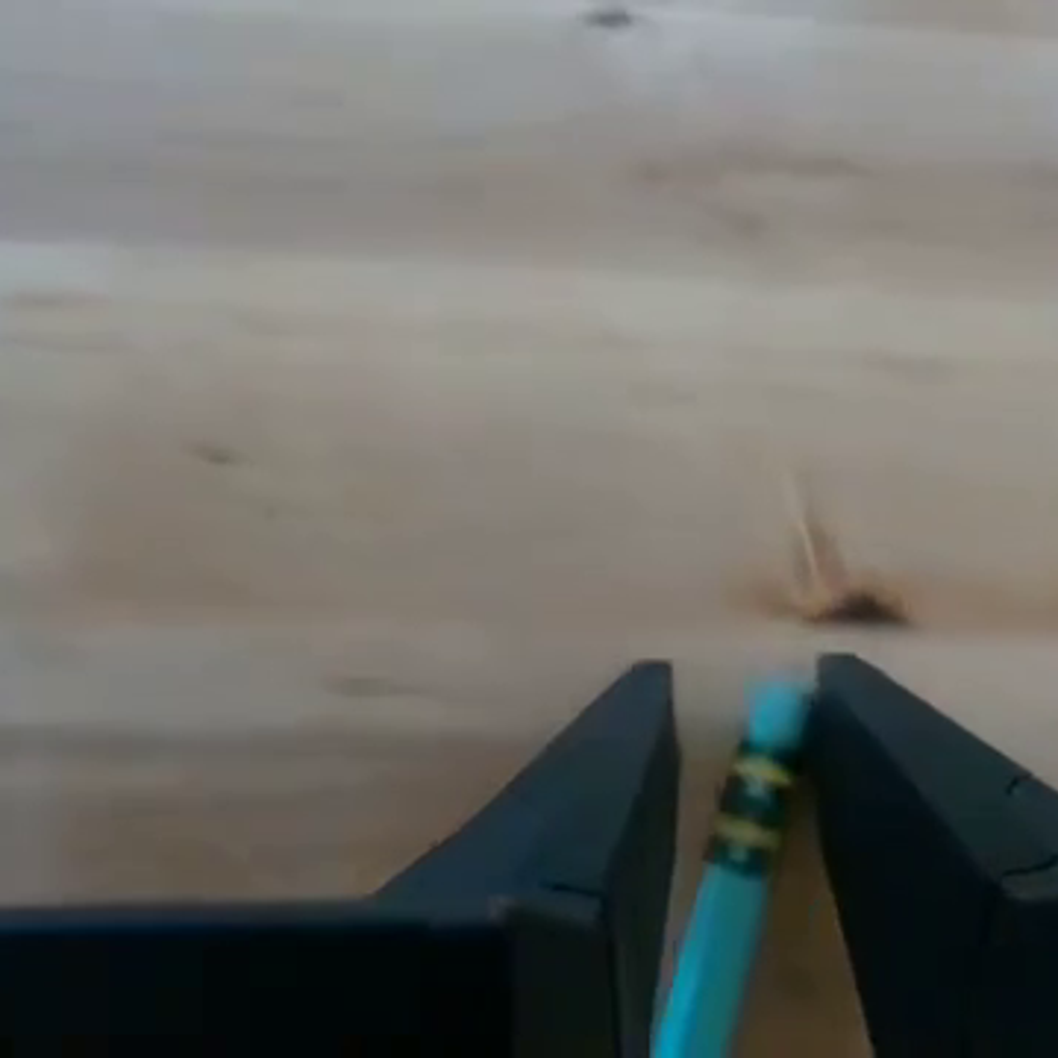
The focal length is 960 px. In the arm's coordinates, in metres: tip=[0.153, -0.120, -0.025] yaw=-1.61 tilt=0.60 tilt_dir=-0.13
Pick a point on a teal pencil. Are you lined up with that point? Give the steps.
Teal pencil: at (736, 839)
Where the gripper would land if lowered straight down: (734, 699)
Gap right in the picture ≈ 0.000 m
Gap up in the picture ≈ -0.014 m
Picture right, in the arm's axes = (cos(yaw), sin(yaw)) = (cos(-1.61), sin(-1.61)) = (-0.039, -0.999)
Picture up, in the arm's axes = (-sin(yaw), cos(yaw)) = (0.999, -0.039)
Move = gap right × picture right + gap up × picture up = 0.000 × (-0.039, -0.999) + (-0.014) × (0.999, -0.039) = (-0.014, 0.001) m
Target = tip + move = (0.153, -0.120) + (-0.014, 0.001) = (0.139, -0.119) m
Distance to move = √((-0.014)² + 0.001²) = 0.014 m
Lined up (within 0.02 m)? 0.014 < 0.02, so yes
